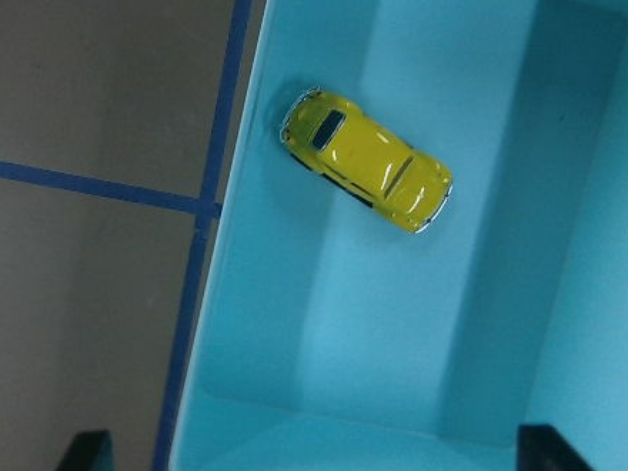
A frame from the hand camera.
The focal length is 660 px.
(1) Tell me how far into the scene the point at 366,213 sits, measured from the camera. Use m.
Solution: about 0.426 m
(2) I'd like the distance from the camera to the point at 625,460. Use m.
Solution: about 0.381 m
(3) Estimate how far from the lens the point at 403,441 is. Use m.
Solution: about 0.435 m
(4) How far away does the point at 184,73 sit from the point where this was shot? Use m.
Solution: about 0.399 m
(5) Let me know whether the point at 150,67 is farther from the camera than 0.2 m. Reply YES or NO.
Solution: YES
